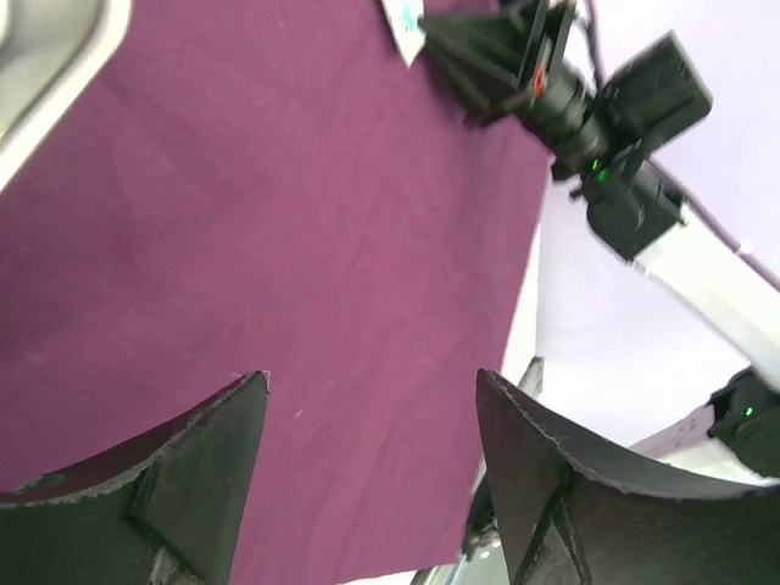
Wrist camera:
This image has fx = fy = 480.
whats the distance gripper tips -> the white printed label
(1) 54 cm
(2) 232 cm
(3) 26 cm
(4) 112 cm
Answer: 3
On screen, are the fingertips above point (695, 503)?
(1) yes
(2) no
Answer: 1
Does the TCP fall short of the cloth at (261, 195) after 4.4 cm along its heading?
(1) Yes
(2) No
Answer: 1
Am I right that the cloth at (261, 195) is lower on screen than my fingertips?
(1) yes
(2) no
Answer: 2
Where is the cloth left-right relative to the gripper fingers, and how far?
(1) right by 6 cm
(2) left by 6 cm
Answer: 2
